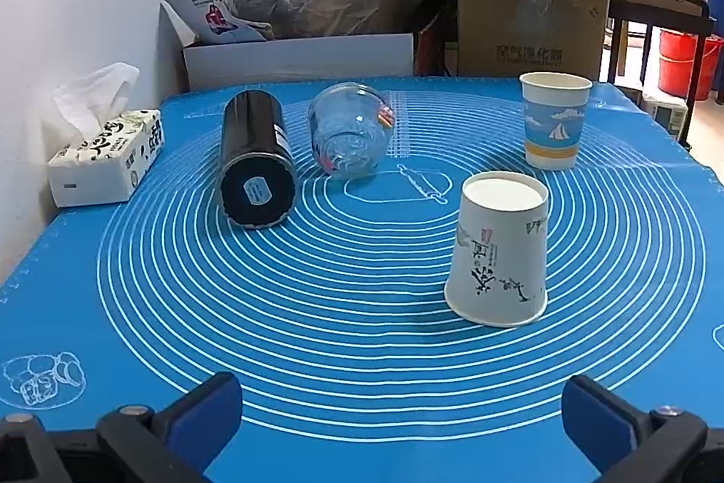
Input: How wide do my fingers need to spread to hold the white paper cup located at (496, 285)?
Output: 2.2 in wide.
Input: Before I go further, how long is the white paper cup located at (496, 285)?
Output: About 3.7 in, I think.
Input: Figure out whether the white paper cup located at (496, 285) or the tissue box located at (95, 172) is nearer the camera.
Output: The white paper cup, it seems.
